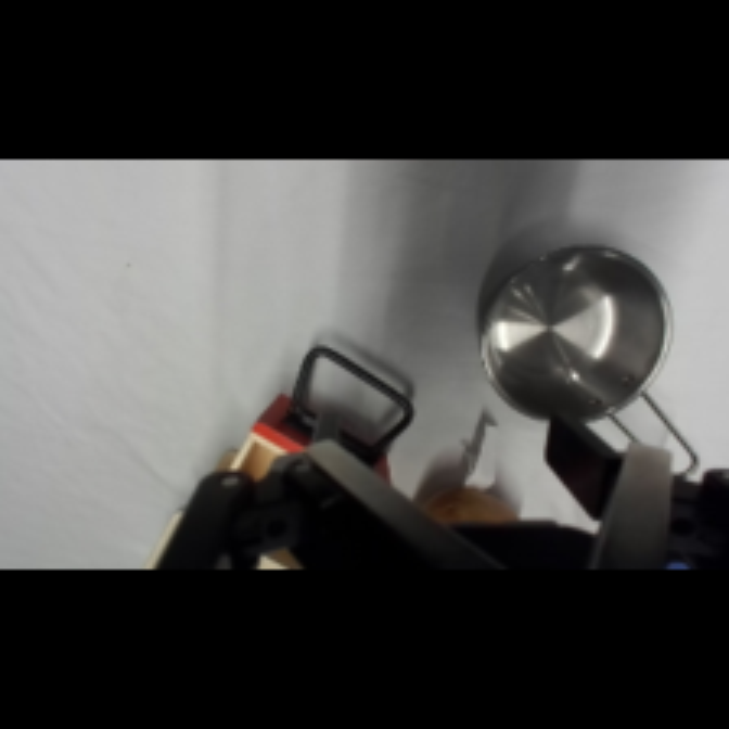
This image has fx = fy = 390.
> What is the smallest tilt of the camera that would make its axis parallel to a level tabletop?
Around 75 degrees
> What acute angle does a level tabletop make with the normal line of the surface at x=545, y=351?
Around 88 degrees
